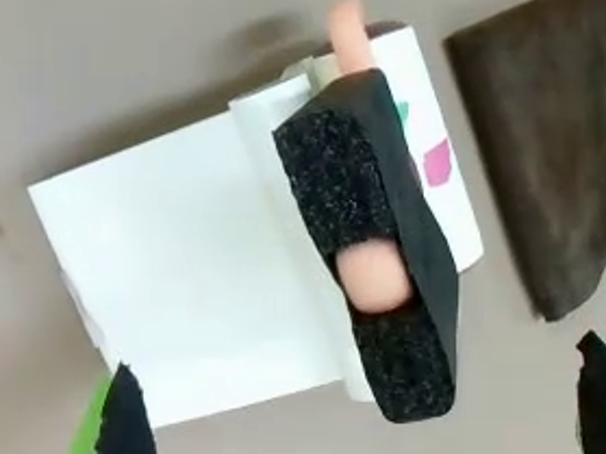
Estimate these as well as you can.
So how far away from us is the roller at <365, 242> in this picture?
181 mm.

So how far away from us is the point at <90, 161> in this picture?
289 mm.

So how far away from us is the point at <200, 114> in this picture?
315 mm.

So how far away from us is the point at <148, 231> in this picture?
269 mm.

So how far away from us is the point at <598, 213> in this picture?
441 mm.

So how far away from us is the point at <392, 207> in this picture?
181 mm.

